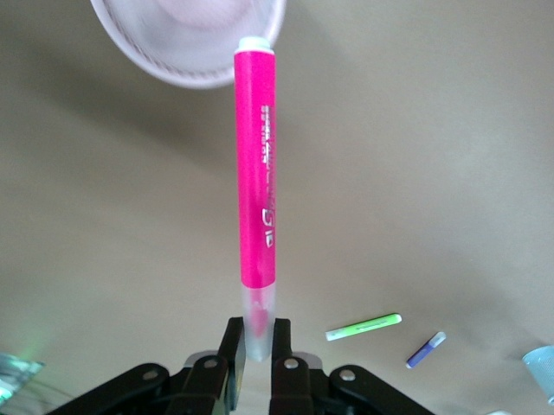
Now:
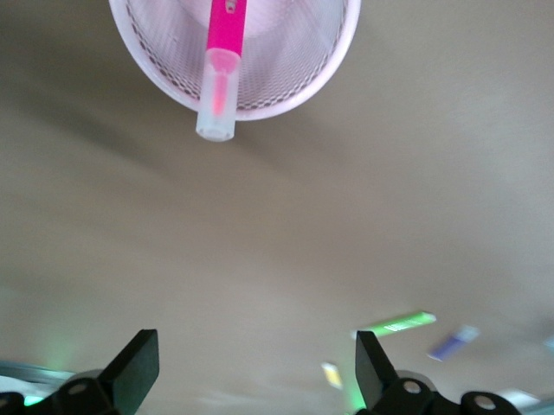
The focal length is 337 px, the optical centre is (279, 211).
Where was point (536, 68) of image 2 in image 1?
[470, 70]
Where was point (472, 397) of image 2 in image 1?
on the gripper
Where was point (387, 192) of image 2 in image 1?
[348, 182]
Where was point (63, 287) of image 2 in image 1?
[40, 266]
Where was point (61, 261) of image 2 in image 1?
[39, 237]
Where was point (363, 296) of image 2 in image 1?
[333, 292]
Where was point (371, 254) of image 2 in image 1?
[338, 246]
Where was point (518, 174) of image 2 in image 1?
[469, 170]
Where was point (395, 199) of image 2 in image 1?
[356, 189]
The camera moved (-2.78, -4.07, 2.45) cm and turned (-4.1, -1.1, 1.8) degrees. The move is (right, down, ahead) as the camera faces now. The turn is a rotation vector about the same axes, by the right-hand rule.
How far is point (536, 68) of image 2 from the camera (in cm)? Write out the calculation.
Match in image 1: (470, 70)
Lens distortion: small
Corrected for the turn = (470, 70) rotated by (4.1, 1.1, -1.8) degrees = (480, 33)
Shift in x = 480 - 536 = -56 px
Pixels from centre = 480 - 279 = 201 px
Depth = (focal length * move right - pixels from centre * move ahead) / shift = (337 * (-2.78) - 201 * 2.45) / (-56) = (-936.86 - 492.45) / (-56) = -1429.31 / (-56) = 25.5 cm
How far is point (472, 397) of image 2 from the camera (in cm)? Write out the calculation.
Match in image 1: it moves with the camera, so can't triangulate
Estimated depth ~ 9.8 cm
